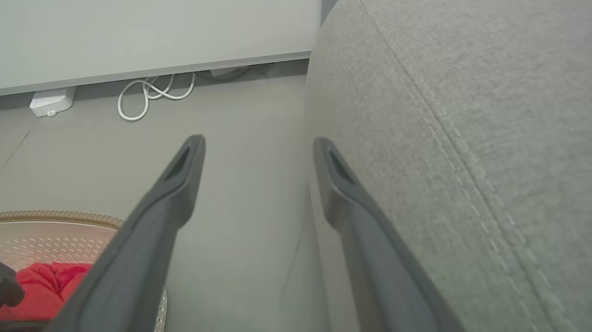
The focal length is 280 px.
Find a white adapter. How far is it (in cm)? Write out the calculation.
Pixel: (50, 101)
Endpoints: (29, 106), (72, 100)
Span in pixels = √((72 - 29)² + (106 - 100)²) = 43 px
Physical span ≈ 10.5 cm
Depth = focal length × physical span / span in pixels = 280 × 10.5 / 43 = 68.4 cm
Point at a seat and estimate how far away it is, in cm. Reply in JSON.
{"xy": [466, 99], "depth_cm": 12.6}
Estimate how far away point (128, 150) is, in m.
0.599
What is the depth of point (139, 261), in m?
0.062
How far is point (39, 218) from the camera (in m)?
0.323
